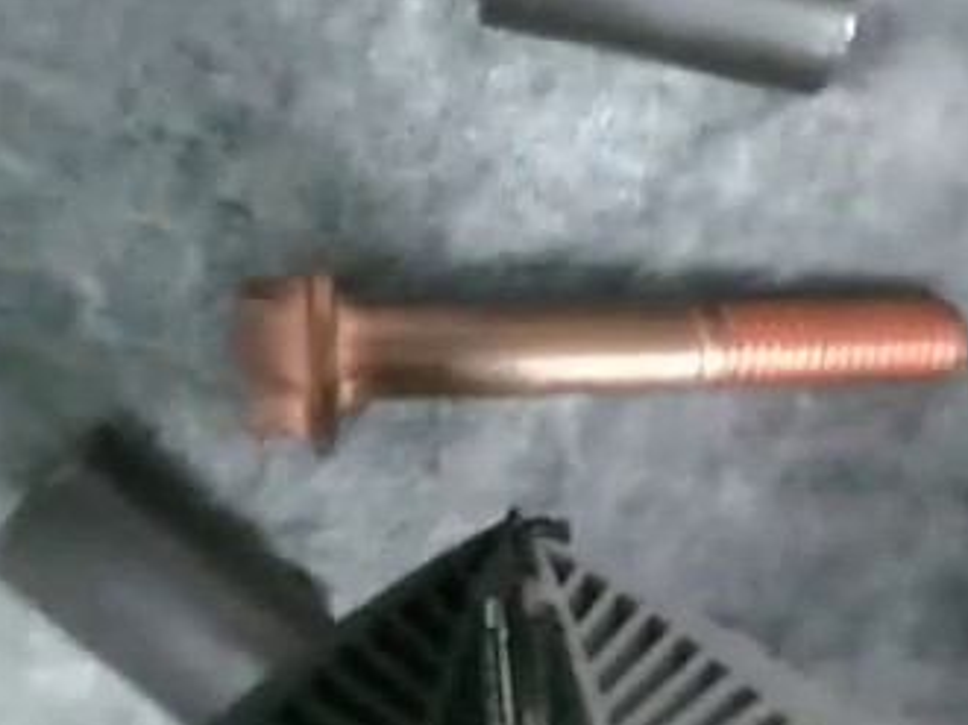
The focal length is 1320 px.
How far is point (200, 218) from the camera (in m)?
0.130
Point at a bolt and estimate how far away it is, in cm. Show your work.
Location: (596, 347)
Edge pixels: (239, 367), (934, 294)
Apparent size = √((934 - 239)² + (367 - 294)²) = 699 px
Physical size ≈ 7.0 cm
Distance = focal length × physical size / apparent size = 1320 × 7.0 / 699 = 13.2 cm
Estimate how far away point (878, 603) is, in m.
0.144
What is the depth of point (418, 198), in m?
0.131
